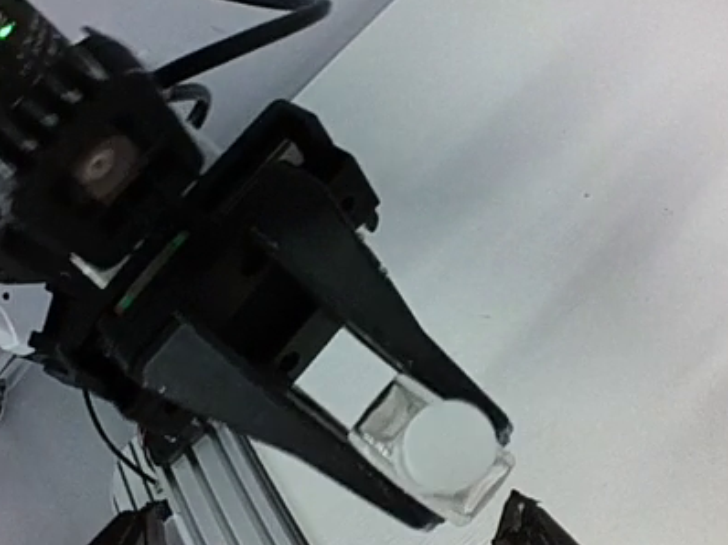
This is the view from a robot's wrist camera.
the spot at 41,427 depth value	25.3 in
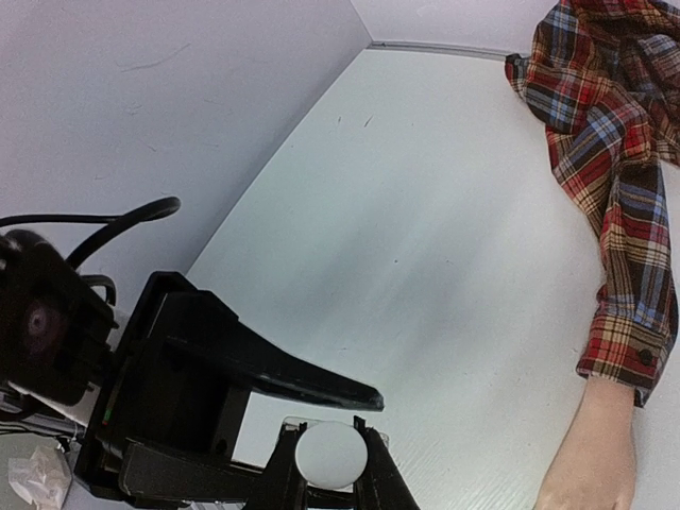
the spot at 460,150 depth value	17.7 in
